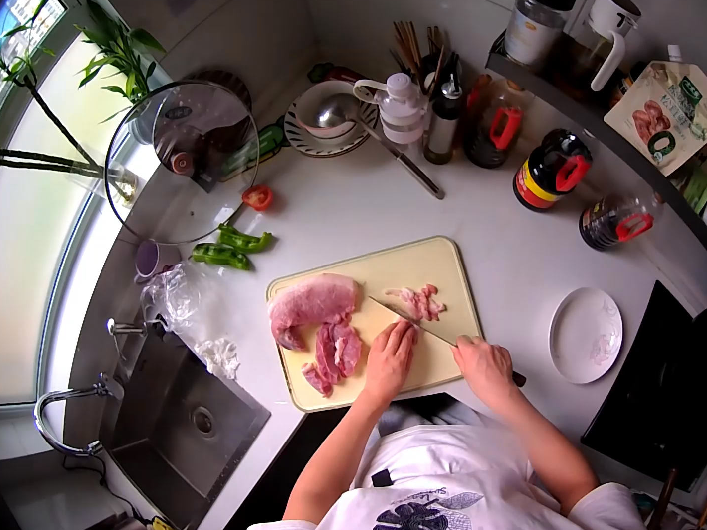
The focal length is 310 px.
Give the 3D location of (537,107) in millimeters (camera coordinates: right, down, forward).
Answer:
(387, -347, 509)

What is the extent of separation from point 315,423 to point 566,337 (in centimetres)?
57.7

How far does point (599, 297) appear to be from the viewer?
48.9cm

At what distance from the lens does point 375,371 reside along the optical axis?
509mm

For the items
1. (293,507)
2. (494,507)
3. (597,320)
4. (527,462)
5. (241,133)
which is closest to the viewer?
(494,507)

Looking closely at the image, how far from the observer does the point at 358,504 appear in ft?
0.897

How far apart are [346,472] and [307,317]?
28.9cm

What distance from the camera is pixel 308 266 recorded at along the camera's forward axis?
63.1cm

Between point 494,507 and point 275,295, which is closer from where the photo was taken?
point 494,507

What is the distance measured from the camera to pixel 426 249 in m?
0.573

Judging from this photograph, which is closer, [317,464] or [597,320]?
[317,464]

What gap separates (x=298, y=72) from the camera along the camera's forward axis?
2.283 feet

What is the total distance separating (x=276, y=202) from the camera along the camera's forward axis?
0.648 metres

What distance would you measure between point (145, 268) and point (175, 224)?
13.1 cm

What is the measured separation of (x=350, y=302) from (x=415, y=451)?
29.0 centimetres

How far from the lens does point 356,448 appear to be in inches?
16.77

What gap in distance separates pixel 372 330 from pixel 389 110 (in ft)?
1.270

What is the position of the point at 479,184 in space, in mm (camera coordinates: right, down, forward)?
(266, -175, 602)

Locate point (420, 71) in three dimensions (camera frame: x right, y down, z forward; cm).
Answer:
(12.0, -38.1, 50.5)

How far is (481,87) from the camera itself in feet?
1.440

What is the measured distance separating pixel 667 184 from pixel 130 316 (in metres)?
1.159

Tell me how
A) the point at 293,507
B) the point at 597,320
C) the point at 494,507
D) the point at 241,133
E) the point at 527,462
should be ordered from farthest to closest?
the point at 241,133
the point at 597,320
the point at 527,462
the point at 293,507
the point at 494,507

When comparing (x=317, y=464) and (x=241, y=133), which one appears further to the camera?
(x=241, y=133)
